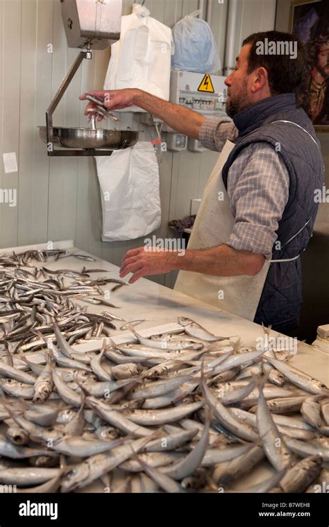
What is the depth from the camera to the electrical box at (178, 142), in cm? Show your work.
Opposite edges: (166, 141), (187, 141)
Physical size across the view ~ 16.2 cm
Size in the image = 187 - 166 = 21 px
Focal length ~ 540 px
Distance from the camera = focal length * physical size / size in the image = 540 * 16.2 / 21 = 416.6 cm
